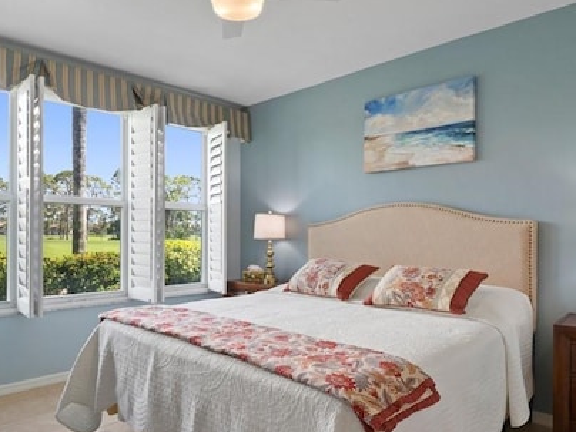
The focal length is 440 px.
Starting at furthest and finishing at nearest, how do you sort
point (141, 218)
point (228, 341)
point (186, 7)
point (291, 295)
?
1. point (141, 218)
2. point (291, 295)
3. point (186, 7)
4. point (228, 341)

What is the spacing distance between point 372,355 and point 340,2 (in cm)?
211

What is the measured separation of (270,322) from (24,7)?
97.3 inches

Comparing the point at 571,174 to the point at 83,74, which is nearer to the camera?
the point at 571,174

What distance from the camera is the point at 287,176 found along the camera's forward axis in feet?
14.8

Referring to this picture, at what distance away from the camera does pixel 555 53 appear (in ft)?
9.45

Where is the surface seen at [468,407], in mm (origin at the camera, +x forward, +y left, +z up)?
(1877, -766, -814)

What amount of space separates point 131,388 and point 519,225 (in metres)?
2.54

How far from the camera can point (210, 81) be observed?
4155mm

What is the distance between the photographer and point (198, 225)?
4.73m

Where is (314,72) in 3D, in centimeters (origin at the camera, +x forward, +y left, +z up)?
(393, -23, 127)

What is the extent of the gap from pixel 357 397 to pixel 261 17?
2464mm

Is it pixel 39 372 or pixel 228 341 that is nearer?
pixel 228 341

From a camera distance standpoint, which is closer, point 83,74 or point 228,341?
point 228,341

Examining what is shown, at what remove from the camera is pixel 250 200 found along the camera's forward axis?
4.91m

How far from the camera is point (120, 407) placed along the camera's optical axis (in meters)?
2.30

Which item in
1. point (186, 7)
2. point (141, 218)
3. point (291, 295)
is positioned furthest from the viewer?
point (141, 218)

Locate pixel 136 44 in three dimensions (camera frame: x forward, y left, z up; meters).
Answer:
(3.33, 1.14, 1.28)

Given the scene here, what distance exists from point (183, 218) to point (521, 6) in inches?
133

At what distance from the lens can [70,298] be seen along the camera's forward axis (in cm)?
370

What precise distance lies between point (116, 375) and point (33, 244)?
1.40 m

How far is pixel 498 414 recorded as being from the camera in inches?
84.3

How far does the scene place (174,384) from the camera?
1966 mm
